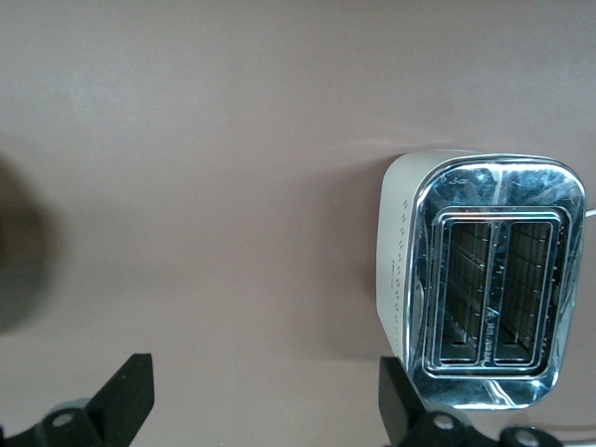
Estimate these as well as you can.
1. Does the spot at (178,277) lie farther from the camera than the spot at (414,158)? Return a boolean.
true
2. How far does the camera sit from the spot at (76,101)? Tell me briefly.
Around 0.494 meters.
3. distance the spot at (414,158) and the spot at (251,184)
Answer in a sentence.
That's roughly 0.209 meters.
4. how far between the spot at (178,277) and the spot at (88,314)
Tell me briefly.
Estimated: 0.151 meters.
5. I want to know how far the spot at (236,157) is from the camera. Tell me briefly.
0.505 meters.
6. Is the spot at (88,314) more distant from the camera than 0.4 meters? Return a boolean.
true
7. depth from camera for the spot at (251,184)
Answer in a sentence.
The camera is 0.513 meters from the spot at (251,184).
